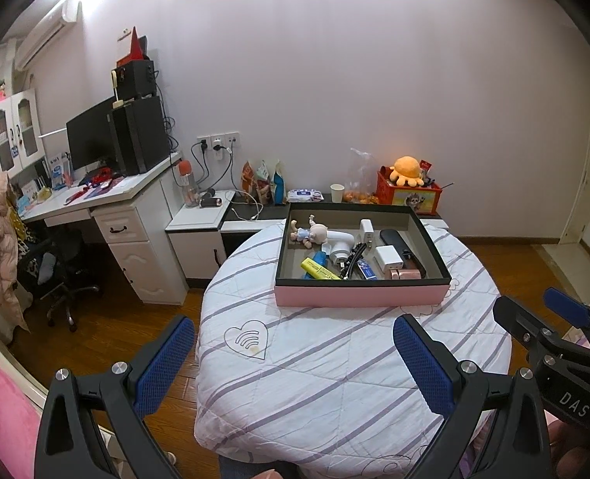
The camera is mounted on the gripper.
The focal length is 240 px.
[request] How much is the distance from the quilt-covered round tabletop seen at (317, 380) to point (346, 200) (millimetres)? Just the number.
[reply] 1135
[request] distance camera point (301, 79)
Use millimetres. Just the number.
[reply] 1031
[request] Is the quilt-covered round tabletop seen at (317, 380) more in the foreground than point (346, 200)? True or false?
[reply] True.
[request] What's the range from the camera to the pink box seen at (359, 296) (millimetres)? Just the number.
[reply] 346
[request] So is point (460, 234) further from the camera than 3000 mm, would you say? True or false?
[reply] False.
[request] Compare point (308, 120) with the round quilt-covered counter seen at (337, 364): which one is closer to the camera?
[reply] round quilt-covered counter seen at (337, 364)
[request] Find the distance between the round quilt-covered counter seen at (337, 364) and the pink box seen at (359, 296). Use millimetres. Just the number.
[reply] 108
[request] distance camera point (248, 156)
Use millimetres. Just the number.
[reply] 1287
